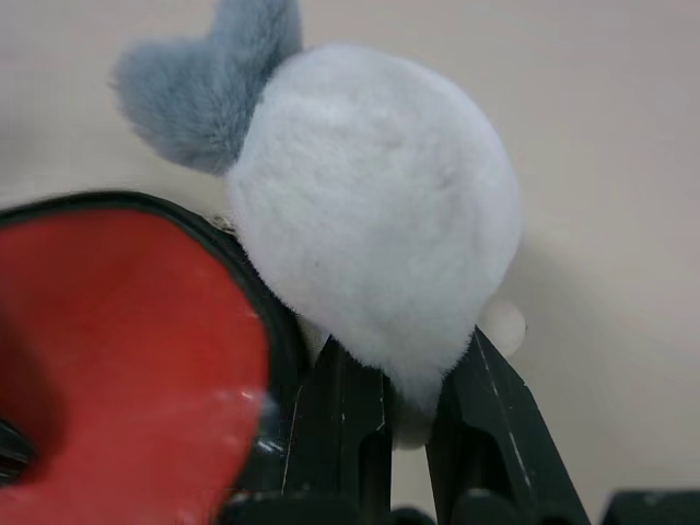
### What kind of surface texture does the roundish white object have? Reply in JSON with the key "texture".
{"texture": "fuzzy"}

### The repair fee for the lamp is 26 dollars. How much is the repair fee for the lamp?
The repair fee for the lamp is 26 dollars.

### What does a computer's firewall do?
A firewall monitors network traffic and blocks connections that its rules do not allow.

### what is distance of point (236, 450) to the camera
13.2 cm.

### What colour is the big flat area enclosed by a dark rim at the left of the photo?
Red

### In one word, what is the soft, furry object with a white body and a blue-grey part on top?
Plush

### Distance of point (419, 405) from the lens?
6.6 cm.

### What's the depth to the fluffy charm at (373, 229)?
6.2 cm.

